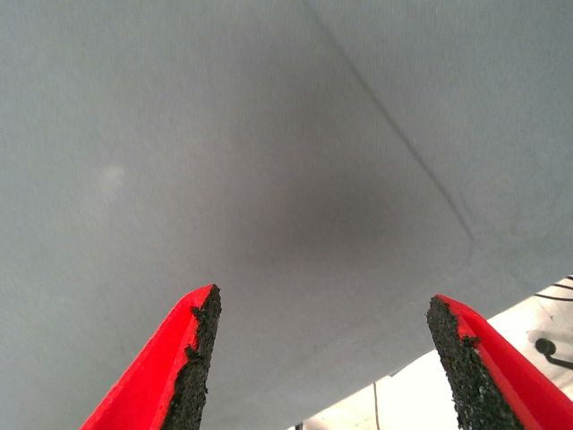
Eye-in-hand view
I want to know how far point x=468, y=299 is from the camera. about 225 mm
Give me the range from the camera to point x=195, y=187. about 186 mm
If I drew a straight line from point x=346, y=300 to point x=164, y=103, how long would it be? about 155 mm
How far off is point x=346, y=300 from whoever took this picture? about 224 mm
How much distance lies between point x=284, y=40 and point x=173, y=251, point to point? about 129 mm
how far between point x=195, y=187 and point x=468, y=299 about 185 mm
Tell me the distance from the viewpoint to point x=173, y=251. about 204 mm
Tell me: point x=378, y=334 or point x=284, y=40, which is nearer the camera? point x=284, y=40
